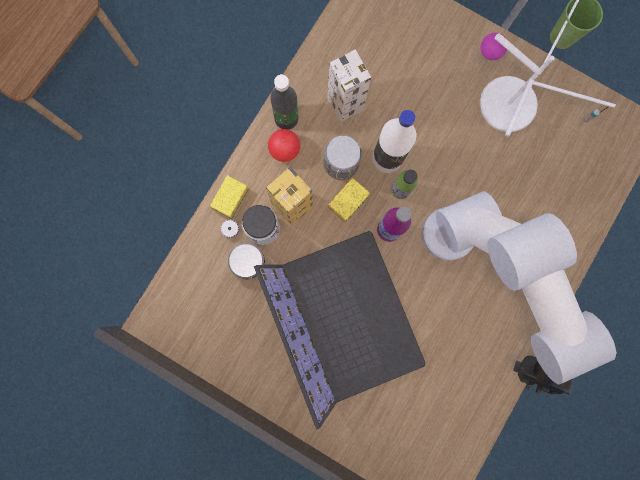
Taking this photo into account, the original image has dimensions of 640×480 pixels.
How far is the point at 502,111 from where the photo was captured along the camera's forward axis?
1420 mm

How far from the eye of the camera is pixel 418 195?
1405 mm

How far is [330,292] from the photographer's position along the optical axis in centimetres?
136.1

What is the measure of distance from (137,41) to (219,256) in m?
1.388

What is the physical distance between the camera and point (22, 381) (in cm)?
217.8

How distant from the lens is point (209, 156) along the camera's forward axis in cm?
229.4

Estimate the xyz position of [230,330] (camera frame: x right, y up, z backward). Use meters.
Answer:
(-0.213, -0.215, -1.360)

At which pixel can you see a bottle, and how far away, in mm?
(284, 103), 1263 mm

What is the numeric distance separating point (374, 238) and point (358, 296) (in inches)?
5.71

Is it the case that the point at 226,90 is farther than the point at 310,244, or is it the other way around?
the point at 226,90

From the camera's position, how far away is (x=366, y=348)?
1.346 meters

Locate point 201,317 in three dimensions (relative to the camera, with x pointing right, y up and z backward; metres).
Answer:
(-0.282, -0.185, -1.362)

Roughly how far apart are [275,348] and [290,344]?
20.7 cm

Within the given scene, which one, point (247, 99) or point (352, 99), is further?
point (247, 99)

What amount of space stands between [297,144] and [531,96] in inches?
23.59

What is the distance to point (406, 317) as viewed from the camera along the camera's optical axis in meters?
1.357

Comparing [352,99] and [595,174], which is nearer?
[352,99]

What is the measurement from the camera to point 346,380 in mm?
1337
